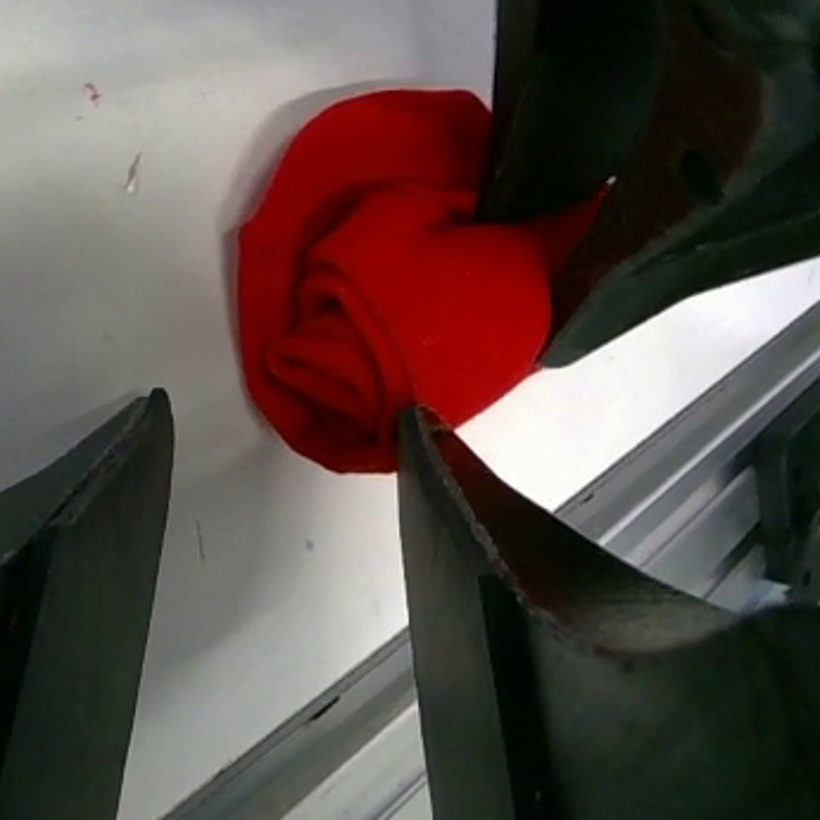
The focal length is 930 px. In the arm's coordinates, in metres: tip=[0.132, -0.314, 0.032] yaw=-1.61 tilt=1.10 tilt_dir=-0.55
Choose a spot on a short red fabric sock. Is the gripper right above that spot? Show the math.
Short red fabric sock: pixel (383, 305)
Spot straight below the gripper: (199, 411)
Error right in the picture ≈ 0.014 m
Error up in the picture ≈ 0.019 m
Picture right, in the arm's axes = (cos(yaw), sin(yaw)) = (cos(-1.61), sin(-1.61)) = (-0.039, -0.999)
Picture up, in the arm's axes = (-sin(yaw), cos(yaw)) = (0.999, -0.039)
Move = error right × picture right + error up × picture up = 0.014 × (-0.039, -0.999) + 0.019 × (0.999, -0.039) = (0.018, -0.015) m
Goal = tip + move = (0.132, -0.314) + (0.018, -0.015) = (0.150, -0.329) m
Length of the move = √(0.018² + (-0.015)²) = 0.023 m
Lined up (within 0.02 m)? 0.023 ≥ 0.02, so no
